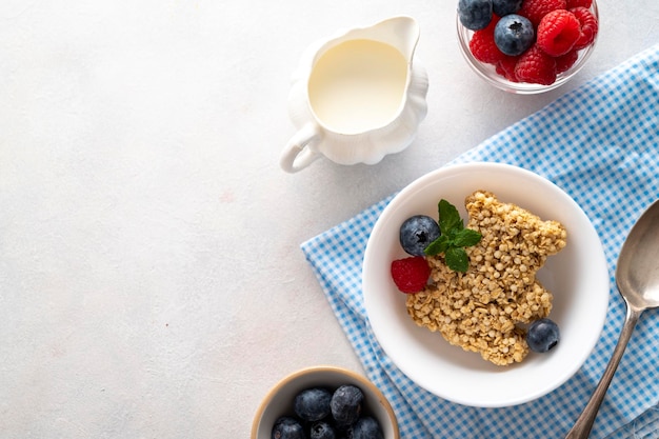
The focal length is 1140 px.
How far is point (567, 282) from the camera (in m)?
0.610
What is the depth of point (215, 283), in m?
0.668
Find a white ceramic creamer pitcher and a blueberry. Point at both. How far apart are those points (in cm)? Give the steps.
White ceramic creamer pitcher: at (357, 96), depth ≈ 62.6 cm
Blueberry: at (514, 35), depth ≈ 59.5 cm
Offset across the image ≈ 8.6 cm
Depth offset = 62.6 - 59.5 = 3.1 cm
Total distance = √(offset across the image² + depth offset²) = √(8.6² + 3.1²) = 9.1 cm
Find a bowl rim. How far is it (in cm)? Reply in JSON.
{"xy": [596, 286], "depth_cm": 58.8}
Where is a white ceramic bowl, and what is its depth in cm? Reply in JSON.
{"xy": [556, 275], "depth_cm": 61.8}
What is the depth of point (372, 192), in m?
0.663
